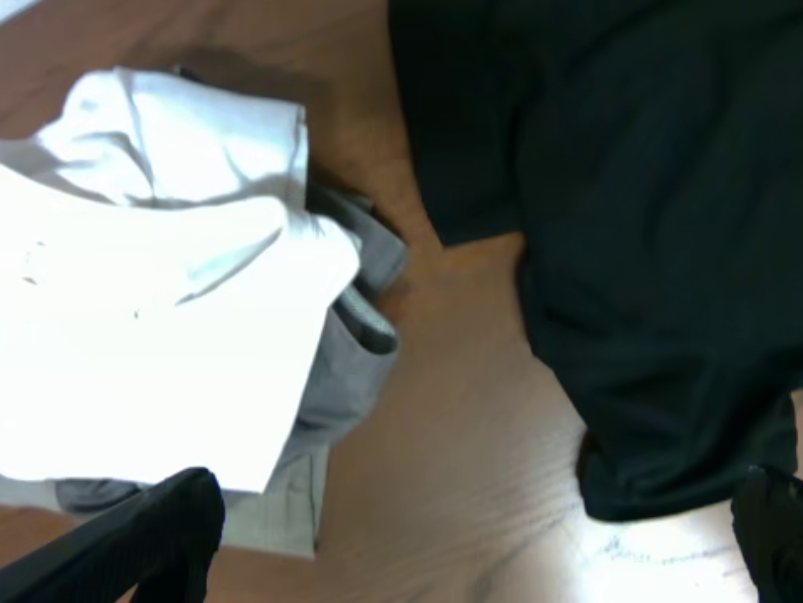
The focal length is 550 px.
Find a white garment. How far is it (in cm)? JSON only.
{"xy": [145, 274], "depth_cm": 27.5}
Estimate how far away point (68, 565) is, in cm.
6.1
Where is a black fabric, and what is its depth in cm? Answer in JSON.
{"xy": [738, 155], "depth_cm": 37.7}
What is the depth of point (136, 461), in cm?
29.1
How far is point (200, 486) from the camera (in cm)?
8.9
